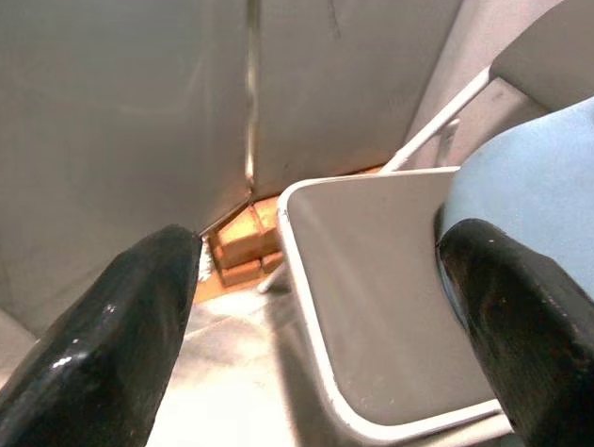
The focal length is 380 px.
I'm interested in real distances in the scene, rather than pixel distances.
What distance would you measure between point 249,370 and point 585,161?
28.56 inches

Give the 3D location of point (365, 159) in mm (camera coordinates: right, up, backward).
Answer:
(172, 159, -946)

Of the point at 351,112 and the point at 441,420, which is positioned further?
the point at 351,112

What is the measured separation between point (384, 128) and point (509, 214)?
1.603 feet

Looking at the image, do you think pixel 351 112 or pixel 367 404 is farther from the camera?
pixel 351 112

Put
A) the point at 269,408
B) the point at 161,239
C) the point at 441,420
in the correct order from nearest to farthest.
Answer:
the point at 161,239
the point at 441,420
the point at 269,408

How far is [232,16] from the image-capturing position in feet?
1.811

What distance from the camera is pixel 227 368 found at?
85.1 cm

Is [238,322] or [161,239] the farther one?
[238,322]

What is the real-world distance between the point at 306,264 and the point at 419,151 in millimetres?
362

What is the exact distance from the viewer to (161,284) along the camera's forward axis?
0.075 meters

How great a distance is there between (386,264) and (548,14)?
0.428 metres

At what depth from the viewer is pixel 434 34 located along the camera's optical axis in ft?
2.569

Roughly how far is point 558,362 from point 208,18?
0.584 metres

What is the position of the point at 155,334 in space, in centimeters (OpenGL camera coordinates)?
(-2.7, -2.1, -7.2)

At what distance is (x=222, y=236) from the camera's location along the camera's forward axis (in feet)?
2.793

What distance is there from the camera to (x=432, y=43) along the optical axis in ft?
2.611

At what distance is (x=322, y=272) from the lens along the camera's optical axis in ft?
1.803

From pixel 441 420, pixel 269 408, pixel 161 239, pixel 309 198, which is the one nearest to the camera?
pixel 161 239

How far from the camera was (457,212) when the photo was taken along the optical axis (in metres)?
0.526

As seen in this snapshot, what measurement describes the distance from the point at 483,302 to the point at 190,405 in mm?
843

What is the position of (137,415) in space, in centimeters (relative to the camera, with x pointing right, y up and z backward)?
(-2.9, -3.4, -6.8)

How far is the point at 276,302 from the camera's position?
96.1cm
